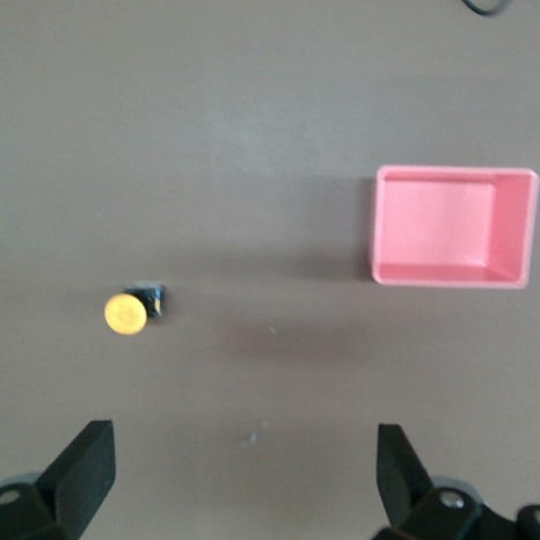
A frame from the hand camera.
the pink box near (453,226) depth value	0.48 metres
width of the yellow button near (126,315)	0.04 metres
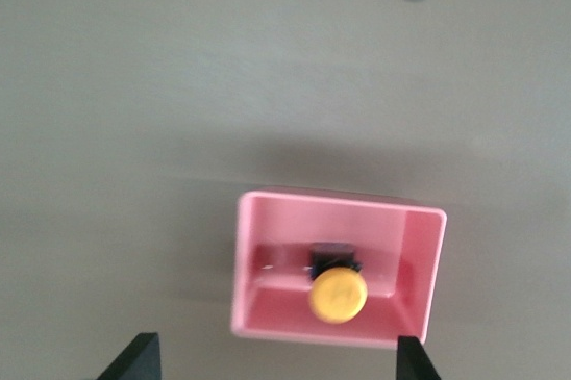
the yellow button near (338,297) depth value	0.28 metres
